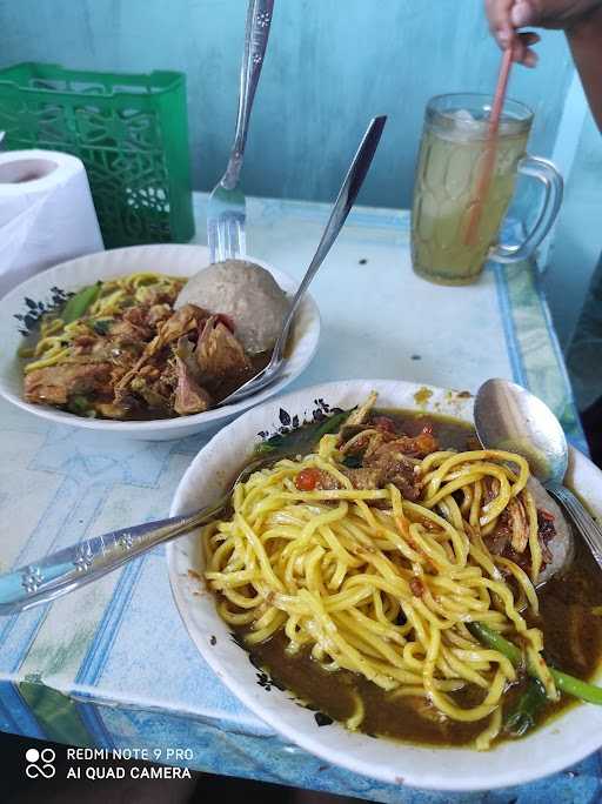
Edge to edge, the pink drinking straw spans 0.5 centimetres.
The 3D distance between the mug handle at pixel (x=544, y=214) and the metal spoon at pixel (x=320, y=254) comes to 19.3 centimetres.
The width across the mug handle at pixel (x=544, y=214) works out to 3.9 centimetres.
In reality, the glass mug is 10.0 centimetres wide.
